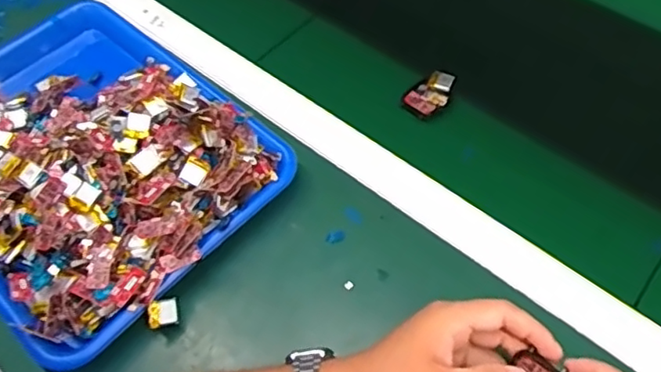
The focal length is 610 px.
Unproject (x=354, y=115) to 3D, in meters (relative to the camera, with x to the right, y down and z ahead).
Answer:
(0.023, -0.069, 0.591)

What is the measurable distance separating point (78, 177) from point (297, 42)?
9.81 inches

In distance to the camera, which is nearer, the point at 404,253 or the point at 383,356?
the point at 383,356

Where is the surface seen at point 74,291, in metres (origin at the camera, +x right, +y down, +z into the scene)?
(-0.187, 0.077, 0.455)

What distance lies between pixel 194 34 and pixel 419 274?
1.183ft

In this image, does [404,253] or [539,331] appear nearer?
[539,331]

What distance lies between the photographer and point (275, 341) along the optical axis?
464mm

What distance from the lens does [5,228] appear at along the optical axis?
48.9 centimetres

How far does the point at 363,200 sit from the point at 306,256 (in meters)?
0.068

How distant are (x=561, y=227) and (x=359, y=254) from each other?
22.5 centimetres

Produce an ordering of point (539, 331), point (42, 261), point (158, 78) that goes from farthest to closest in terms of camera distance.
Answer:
point (158, 78)
point (42, 261)
point (539, 331)

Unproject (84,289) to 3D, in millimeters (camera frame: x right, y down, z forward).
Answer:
(-179, 75, 453)

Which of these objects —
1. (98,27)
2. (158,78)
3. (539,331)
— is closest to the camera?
(539,331)

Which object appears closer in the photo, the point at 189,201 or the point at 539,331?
the point at 539,331

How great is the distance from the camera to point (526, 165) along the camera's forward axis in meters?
0.589

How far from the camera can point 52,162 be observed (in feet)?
1.648

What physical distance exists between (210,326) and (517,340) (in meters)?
0.226

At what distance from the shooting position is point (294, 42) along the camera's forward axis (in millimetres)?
617

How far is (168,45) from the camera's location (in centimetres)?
64.2

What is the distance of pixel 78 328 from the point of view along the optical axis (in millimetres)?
454

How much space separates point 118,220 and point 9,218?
0.290ft

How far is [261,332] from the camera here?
46.8 cm

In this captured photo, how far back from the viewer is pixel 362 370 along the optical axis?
0.383 m
